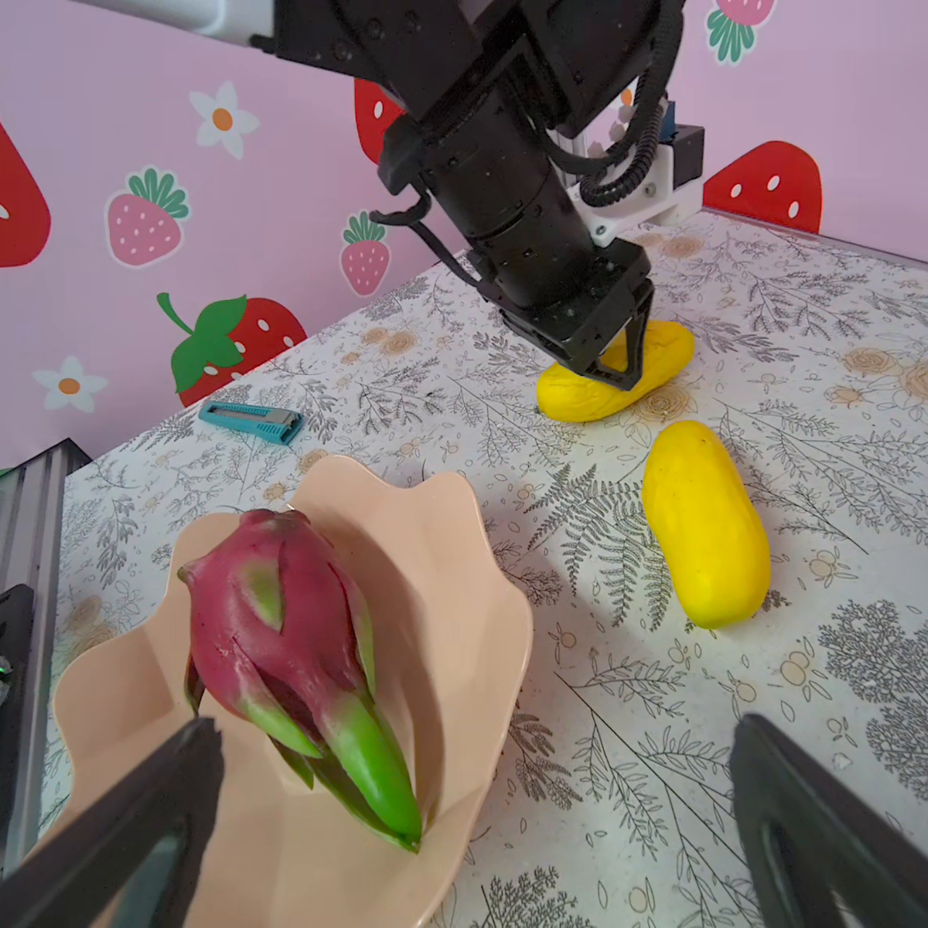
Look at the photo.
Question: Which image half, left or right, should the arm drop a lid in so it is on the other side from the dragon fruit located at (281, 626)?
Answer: right

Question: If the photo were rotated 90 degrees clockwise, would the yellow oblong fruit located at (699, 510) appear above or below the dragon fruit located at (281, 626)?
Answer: below

